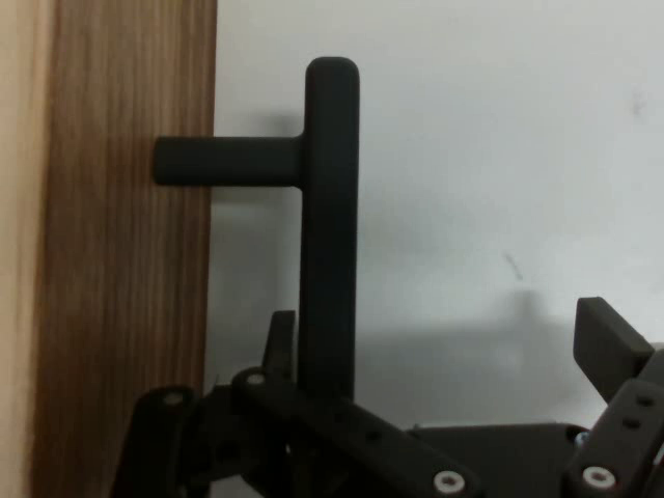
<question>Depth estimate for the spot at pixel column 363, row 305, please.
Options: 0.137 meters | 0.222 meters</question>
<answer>0.222 meters</answer>
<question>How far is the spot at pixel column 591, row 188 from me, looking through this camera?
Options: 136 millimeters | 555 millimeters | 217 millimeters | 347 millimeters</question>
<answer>217 millimeters</answer>
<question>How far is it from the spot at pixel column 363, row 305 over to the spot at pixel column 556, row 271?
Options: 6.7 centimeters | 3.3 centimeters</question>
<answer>6.7 centimeters</answer>
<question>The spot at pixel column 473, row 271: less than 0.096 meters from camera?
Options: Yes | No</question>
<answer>No</answer>
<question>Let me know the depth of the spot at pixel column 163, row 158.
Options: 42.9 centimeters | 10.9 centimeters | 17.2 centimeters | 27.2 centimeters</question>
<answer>17.2 centimeters</answer>
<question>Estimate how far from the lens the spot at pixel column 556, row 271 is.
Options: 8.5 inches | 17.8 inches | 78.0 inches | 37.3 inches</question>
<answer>8.5 inches</answer>
